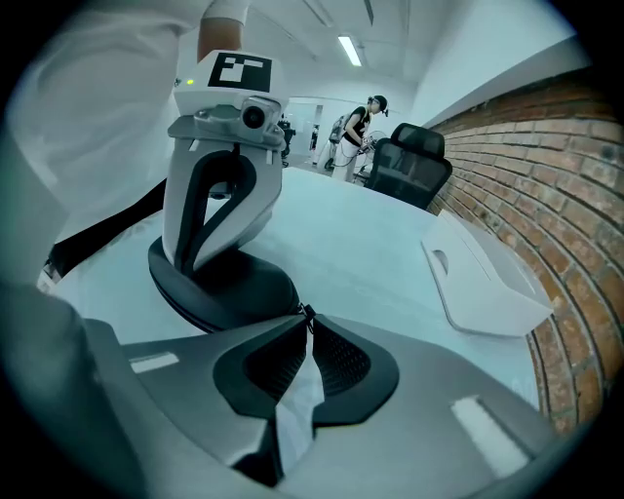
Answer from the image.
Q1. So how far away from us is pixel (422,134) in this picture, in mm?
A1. 655mm

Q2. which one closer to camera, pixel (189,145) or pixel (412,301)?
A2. pixel (189,145)

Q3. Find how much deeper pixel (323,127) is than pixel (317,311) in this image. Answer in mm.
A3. 3542mm

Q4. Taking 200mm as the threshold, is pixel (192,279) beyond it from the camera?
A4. no

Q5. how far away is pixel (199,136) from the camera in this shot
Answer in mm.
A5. 100mm

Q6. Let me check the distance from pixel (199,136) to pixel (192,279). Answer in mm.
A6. 129mm

